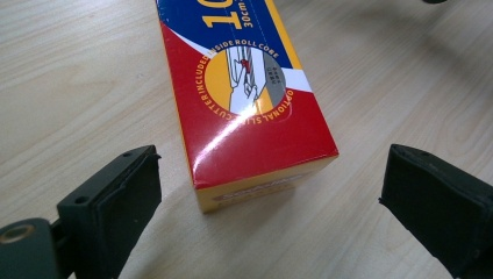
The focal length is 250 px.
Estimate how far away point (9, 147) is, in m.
0.124
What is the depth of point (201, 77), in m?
0.095
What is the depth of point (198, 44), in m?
0.100
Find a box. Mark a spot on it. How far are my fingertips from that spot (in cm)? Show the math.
Where the fingertips would meet: pixel (268, 156), depth ≈ 11.4 cm
Box: pixel (259, 142), depth ≈ 8.9 cm
Ahead = object depth − fingertip depth = 8.9 − 11.4 = -2.5 cm
Right of the fingertips ≈ -0.5 cm
Down from the fingertips ≈ -0.7 cm
Straight-line distance = √(ahead² + right² + down²) = √((-2.5)² + (-0.5)² + (-0.7)²) = 2.6 cm
